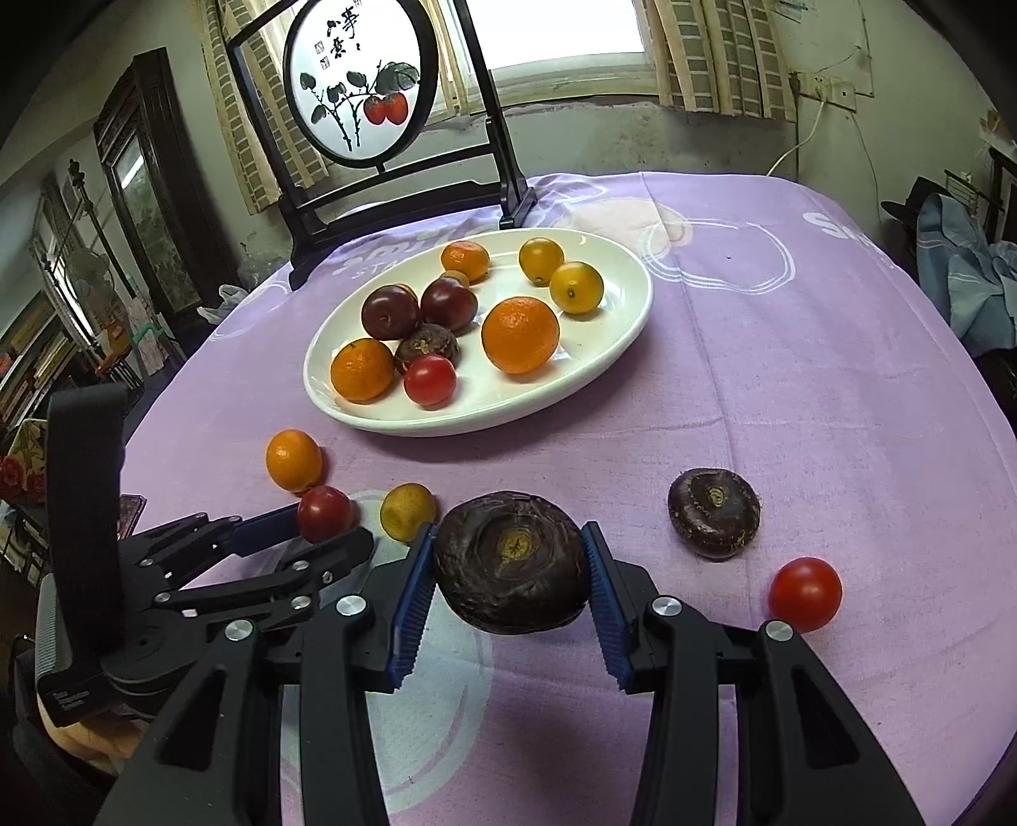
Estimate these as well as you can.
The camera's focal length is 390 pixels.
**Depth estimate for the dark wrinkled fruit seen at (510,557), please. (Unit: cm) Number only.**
10.2

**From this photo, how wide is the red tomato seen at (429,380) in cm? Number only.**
3.0

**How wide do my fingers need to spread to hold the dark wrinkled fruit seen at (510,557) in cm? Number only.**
4.2

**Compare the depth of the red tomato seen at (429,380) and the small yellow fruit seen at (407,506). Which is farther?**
red tomato

